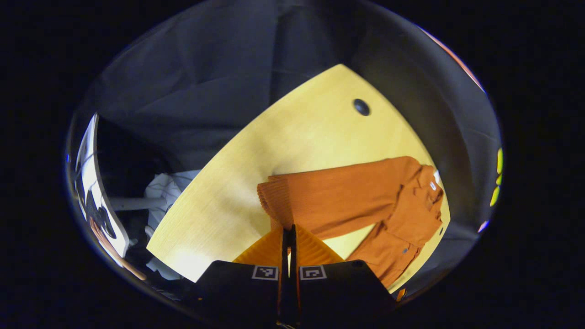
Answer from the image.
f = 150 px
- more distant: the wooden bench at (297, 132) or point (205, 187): wooden bench at (297, 132)
